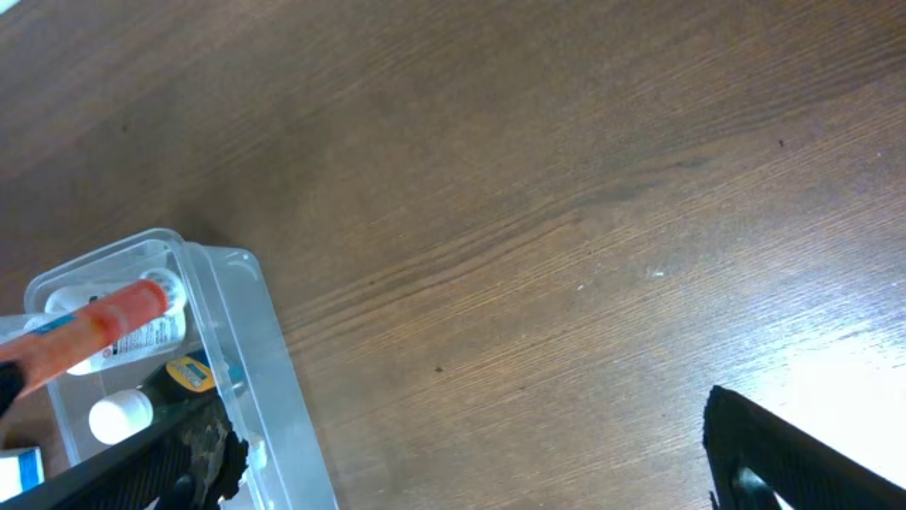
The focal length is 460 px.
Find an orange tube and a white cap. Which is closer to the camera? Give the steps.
Orange tube: at (51, 347), depth ≈ 23.6 cm
White cap: at (121, 415), depth ≈ 28.7 cm
Depths: 23.6 < 28.7
Answer: orange tube
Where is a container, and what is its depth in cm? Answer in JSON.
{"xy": [231, 318], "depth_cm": 33.0}
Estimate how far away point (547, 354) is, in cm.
35.2
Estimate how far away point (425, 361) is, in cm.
37.0
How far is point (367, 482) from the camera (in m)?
0.380
